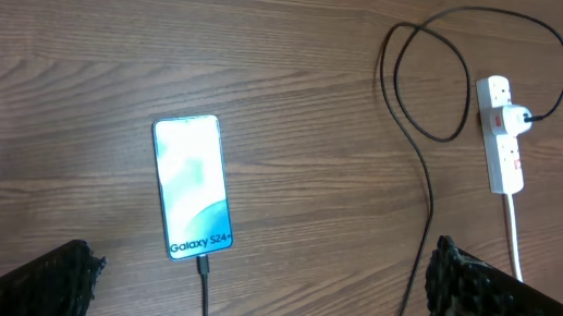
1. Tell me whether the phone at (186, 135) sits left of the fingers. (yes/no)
yes
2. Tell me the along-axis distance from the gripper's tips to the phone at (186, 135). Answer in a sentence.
In the gripper's forward direction, the gap from the tips to the phone at (186, 135) measures 30 centimeters.
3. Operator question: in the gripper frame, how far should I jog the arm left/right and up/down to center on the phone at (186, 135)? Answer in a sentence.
The sideways and vertical offset from the gripper's axis to the phone at (186, 135) is 9 centimeters left and 11 centimeters down.
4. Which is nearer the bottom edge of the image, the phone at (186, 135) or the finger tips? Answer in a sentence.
The finger tips are closer to the bottom edge than the phone at (186, 135).
